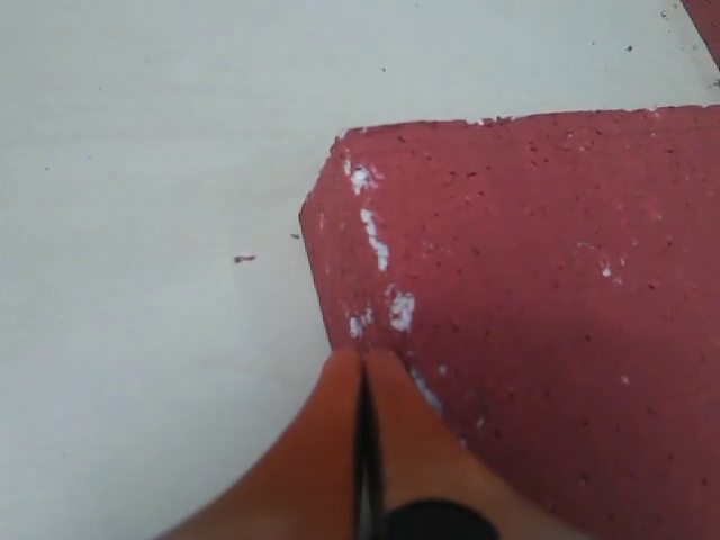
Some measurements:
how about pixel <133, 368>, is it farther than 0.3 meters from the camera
nope
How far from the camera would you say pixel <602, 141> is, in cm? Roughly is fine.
The range from the camera to pixel <602, 141> is 15 centimeters.
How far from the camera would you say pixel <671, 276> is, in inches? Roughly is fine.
The camera sees pixel <671, 276> at a depth of 6 inches.
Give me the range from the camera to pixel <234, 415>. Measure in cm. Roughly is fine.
In this image, the depth of pixel <234, 415> is roughly 14 centimeters.
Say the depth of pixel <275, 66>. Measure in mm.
From the lens, pixel <275, 66> is about 197 millimeters away.
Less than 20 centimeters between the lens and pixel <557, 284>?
yep
